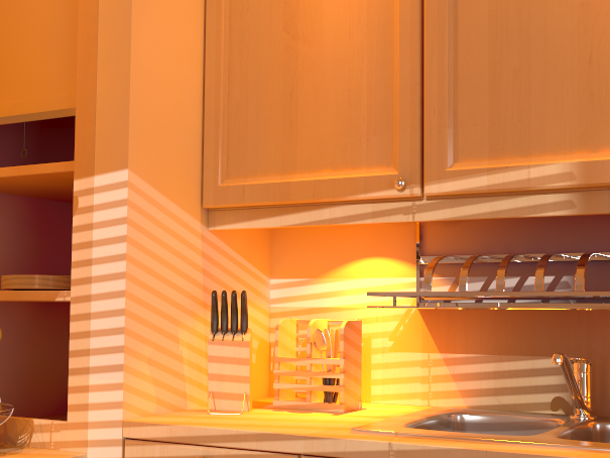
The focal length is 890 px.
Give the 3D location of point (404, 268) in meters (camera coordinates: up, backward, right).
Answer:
(-0.10, -2.33, 0.26)

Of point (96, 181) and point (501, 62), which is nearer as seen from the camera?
point (501, 62)

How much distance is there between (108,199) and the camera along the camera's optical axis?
2058 mm

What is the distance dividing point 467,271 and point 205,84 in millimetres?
833

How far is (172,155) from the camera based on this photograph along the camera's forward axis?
218cm

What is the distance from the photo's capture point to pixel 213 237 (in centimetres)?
230

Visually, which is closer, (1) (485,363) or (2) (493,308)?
(2) (493,308)

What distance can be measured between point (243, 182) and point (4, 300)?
66 cm

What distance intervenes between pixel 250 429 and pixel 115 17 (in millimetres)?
986

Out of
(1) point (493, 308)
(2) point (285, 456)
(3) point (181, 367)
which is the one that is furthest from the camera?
(3) point (181, 367)

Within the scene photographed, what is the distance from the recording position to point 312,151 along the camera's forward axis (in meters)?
2.12

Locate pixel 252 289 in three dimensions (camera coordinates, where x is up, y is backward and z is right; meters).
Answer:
(-0.16, -2.45, -0.14)

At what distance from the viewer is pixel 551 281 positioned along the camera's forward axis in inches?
83.9

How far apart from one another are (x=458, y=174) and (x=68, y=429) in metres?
1.06

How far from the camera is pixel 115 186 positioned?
2052mm

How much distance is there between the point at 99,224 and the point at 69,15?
1.85 feet

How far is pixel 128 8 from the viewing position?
2.07 m

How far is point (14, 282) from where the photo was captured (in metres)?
2.26

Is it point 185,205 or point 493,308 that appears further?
point 185,205

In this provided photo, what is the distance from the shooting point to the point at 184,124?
2218mm

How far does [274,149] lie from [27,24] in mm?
729

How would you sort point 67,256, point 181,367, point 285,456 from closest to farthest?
point 285,456 < point 181,367 < point 67,256

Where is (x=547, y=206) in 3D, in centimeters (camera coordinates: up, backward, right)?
(5, -185, 51)
